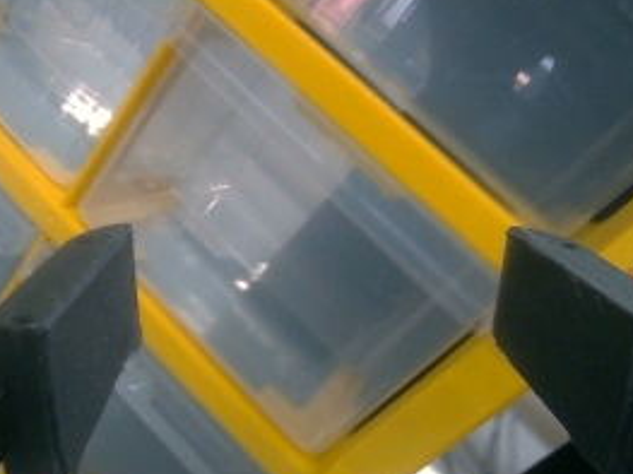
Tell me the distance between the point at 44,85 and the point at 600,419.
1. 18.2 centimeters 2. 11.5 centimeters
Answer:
1
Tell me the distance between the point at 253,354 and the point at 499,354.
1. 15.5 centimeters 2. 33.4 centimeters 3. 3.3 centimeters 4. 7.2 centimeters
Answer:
4
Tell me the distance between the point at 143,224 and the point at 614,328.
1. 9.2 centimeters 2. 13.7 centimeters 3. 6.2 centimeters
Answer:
2
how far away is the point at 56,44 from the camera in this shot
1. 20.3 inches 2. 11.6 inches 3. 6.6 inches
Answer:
3
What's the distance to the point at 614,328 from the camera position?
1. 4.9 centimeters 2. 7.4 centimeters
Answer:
2
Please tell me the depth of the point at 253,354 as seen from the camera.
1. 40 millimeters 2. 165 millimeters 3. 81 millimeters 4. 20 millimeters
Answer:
2
